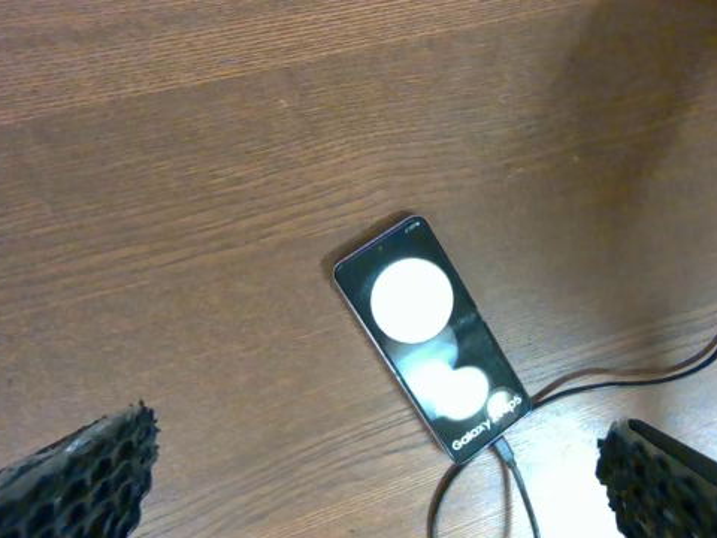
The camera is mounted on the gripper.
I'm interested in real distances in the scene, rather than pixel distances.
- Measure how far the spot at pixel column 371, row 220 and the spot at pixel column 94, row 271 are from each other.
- They're about 0.167 m apart.
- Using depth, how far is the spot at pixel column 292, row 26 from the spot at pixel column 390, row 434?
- approx 0.271 m
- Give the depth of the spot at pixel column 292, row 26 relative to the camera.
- About 0.299 m from the camera.
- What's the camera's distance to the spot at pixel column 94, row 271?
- The camera is 0.291 m from the spot at pixel column 94, row 271.
